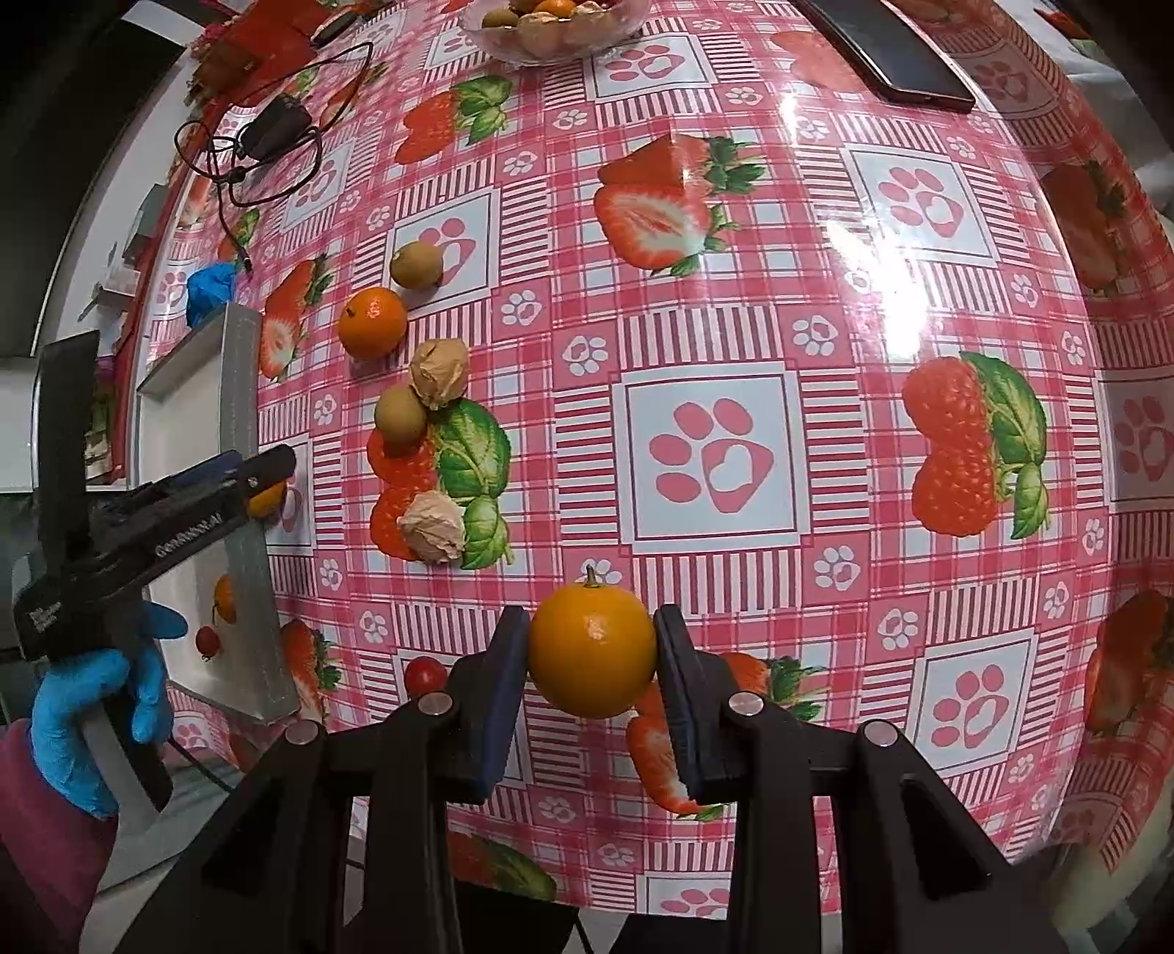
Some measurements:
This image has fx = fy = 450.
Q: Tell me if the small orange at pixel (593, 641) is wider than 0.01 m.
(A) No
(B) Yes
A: (B)
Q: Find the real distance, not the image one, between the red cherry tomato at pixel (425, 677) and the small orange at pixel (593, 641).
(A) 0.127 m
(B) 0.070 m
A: (A)
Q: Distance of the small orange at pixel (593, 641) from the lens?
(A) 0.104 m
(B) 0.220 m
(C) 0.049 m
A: (A)
